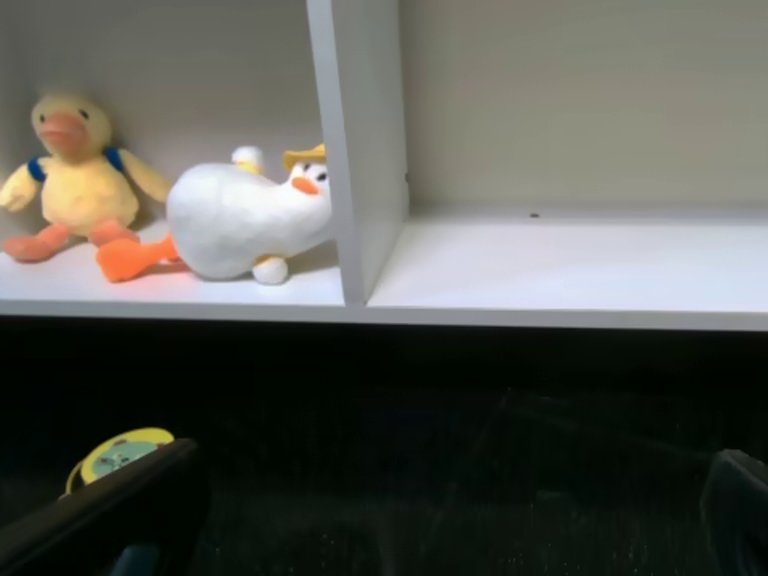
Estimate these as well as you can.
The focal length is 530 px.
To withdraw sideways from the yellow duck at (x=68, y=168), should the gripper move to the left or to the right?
Right
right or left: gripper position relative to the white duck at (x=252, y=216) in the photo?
Right
